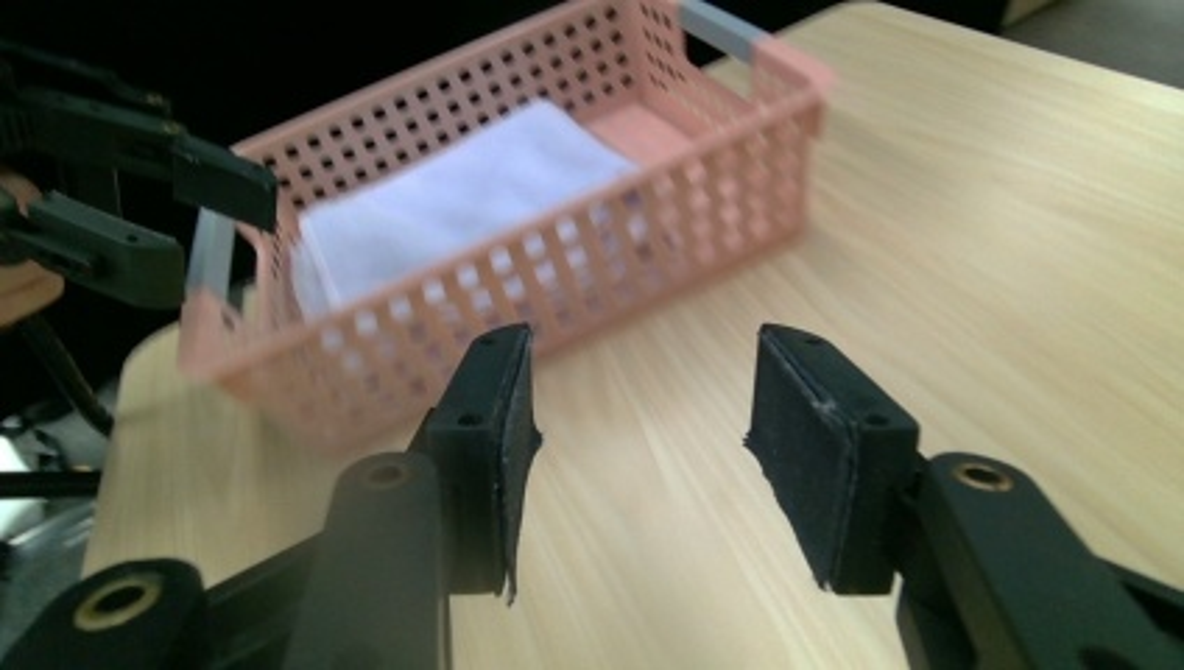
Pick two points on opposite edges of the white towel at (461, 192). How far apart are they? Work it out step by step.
True span ≈ 19.6 cm
Edges: (294, 270), (588, 135)
Apparent span = √((588 − 294)² + (270 − 135)²) = 324 px
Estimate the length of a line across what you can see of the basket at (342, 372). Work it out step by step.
True span ≈ 29.4 cm
Edges: (179, 352), (802, 56)
Apparent span = √((802 − 179)² + (352 − 56)²) = 690 px
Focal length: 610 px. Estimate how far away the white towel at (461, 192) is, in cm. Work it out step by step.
Distance = focal length × true span ÷ apparent span = 610 × 19.6 ÷ 324 = 36.9 cm
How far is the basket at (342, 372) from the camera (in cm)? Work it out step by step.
Distance = focal length × true span ÷ apparent span = 610 × 29.4 ÷ 690 = 26.0 cm
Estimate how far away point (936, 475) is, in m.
0.068
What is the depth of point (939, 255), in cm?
27.8
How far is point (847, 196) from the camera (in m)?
0.320
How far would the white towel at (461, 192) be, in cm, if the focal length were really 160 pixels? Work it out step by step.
Distance = focal length × true span ÷ apparent span = 160 × 19.6 ÷ 324 = 9.7 cm
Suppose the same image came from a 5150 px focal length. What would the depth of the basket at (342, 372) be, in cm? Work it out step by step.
Distance = focal length × true span ÷ apparent span = 5150 × 29.4 ÷ 690 = 219.4 cm
